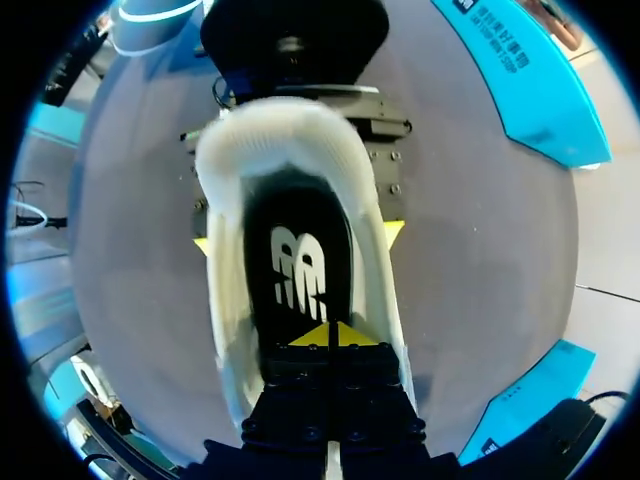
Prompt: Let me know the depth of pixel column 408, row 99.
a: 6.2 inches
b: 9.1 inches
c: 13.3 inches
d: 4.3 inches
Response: a

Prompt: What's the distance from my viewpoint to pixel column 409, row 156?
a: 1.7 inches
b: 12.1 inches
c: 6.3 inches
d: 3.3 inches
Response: c

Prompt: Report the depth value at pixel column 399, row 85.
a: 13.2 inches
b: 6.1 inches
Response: b

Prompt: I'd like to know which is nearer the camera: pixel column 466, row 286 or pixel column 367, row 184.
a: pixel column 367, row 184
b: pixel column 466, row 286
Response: a

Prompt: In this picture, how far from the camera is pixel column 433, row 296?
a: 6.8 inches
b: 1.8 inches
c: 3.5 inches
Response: a

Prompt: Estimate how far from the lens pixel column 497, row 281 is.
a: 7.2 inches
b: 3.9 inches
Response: a

